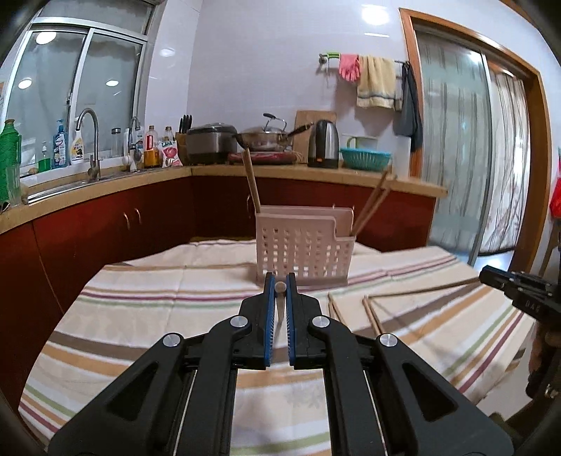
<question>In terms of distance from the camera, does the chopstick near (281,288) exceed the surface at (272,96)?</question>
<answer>No.</answer>
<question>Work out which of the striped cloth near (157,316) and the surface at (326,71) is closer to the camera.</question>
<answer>striped cloth near (157,316)</answer>
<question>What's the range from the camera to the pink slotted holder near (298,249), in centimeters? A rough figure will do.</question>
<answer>38</answer>
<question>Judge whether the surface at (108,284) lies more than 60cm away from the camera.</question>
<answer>No.</answer>
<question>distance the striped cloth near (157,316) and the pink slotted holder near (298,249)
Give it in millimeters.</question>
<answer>277</answer>
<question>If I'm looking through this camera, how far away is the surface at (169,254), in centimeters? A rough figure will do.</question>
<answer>55</answer>
